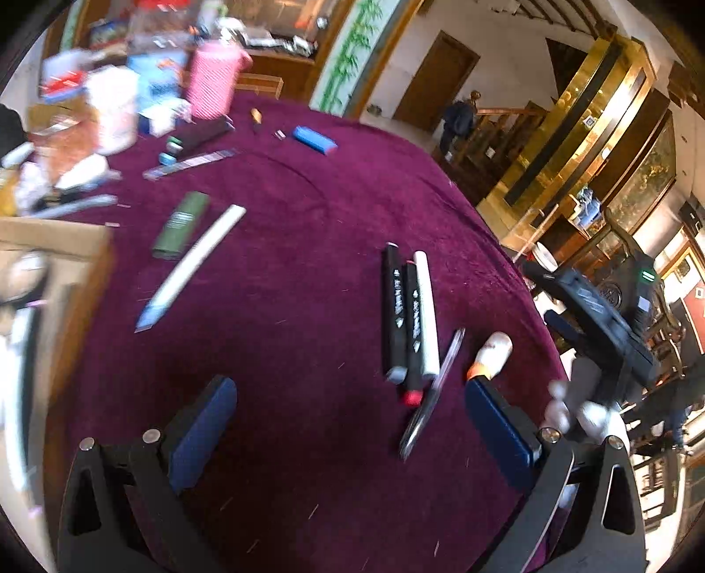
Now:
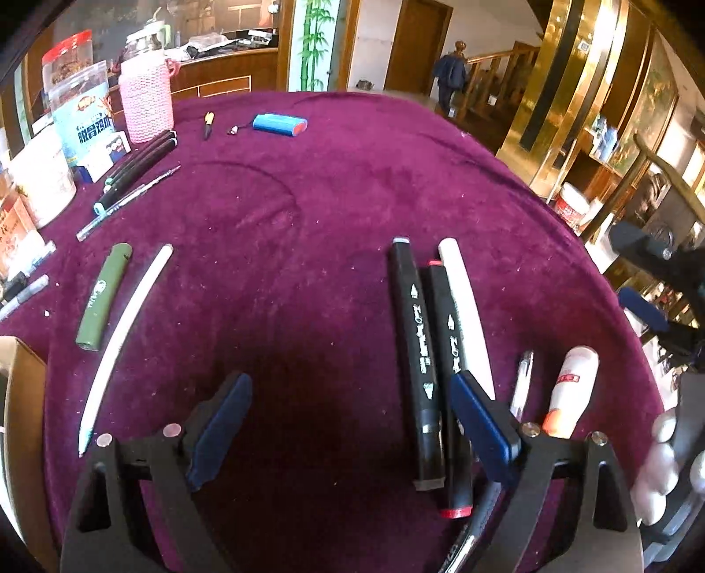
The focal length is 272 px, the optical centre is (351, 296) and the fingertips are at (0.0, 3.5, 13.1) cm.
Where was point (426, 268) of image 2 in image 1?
[405, 265]
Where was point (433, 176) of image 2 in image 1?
[419, 211]
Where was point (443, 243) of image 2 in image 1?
[417, 253]
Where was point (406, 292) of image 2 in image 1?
[392, 274]
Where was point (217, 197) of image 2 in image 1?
[272, 184]
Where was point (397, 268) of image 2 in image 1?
[388, 259]
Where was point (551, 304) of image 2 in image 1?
[485, 309]
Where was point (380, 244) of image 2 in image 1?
[378, 245]
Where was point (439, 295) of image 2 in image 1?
[411, 280]
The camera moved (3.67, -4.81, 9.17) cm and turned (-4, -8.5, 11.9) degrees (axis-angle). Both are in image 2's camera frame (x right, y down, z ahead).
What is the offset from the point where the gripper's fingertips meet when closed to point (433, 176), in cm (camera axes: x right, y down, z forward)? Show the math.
In image 1: (419, 211)
Lens distortion: too large to triangulate
Depth ≈ 26.7 cm
Right of the camera ≈ 9.0 cm
Down from the camera ≈ -13.1 cm
From the fingertips = (right, down, depth) - fingertips = (9.0, -13.1, 26.7) - (0.0, 3.5, 13.1) = (9.0, -16.6, 13.6) cm
Between the fingers? no
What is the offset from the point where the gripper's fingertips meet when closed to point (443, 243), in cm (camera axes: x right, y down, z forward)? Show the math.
In image 1: (417, 253)
Lens distortion: small
Without the rotation = (417, 253) rotated by (4, 8.5, -11.9) degrees = (450, 213)
Disparity in y = 213 - 243 = -30 px
Pixels from centre = 213 - 296 = -83 px
Depth = (focal length * move down - pixels from centre * move ahead) / disparity = (272 * (-4.81) - (-83) * 9.17) / (-30) = (-1308.32 - (-761.11)) / (-30) = -547.21 / (-30) = 18.2 cm
Right of the camera ≈ 6.6 cm
Down from the camera ≈ -3.7 cm
From the fingertips = (right, down, depth) - fingertips = (6.6, -3.7, 18.2) - (0.0, 3.5, 13.1) = (6.6, -7.2, 5.1) cm
Between the fingers? no
